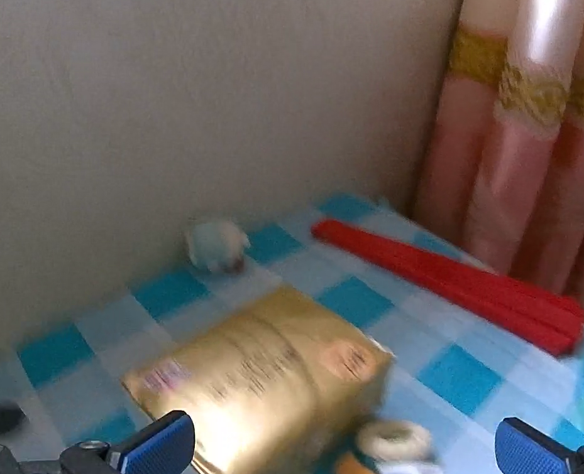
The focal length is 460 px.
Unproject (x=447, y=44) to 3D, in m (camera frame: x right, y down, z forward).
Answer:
(0.195, -0.261, 0.557)

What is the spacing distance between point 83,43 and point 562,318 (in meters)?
0.43

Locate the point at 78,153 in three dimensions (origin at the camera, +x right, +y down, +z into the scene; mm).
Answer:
(-150, -63, 303)

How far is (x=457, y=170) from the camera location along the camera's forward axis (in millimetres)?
589

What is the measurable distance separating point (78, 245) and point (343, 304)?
221 mm

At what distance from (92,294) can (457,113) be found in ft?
1.55

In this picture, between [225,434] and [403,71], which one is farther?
[403,71]

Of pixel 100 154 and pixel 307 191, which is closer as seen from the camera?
pixel 100 154

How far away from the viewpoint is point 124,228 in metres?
0.36

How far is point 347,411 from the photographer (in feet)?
0.80

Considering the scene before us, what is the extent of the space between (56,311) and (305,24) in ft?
1.04

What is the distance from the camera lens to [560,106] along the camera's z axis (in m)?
0.41

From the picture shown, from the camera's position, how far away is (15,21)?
0.22 m

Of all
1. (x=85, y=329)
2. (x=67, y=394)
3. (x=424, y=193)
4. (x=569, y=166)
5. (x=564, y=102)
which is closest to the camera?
(x=67, y=394)

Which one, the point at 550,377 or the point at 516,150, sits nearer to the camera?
the point at 550,377

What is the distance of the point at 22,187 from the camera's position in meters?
0.28

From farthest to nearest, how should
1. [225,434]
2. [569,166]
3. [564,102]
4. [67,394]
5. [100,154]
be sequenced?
[569,166]
[564,102]
[100,154]
[67,394]
[225,434]

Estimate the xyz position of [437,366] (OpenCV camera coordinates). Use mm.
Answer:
(111, 98, 335)

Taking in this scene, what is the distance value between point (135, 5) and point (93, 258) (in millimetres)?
194

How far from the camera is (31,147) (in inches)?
10.78

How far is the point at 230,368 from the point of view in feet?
0.81

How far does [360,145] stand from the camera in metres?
0.54

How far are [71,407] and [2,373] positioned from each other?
74 millimetres
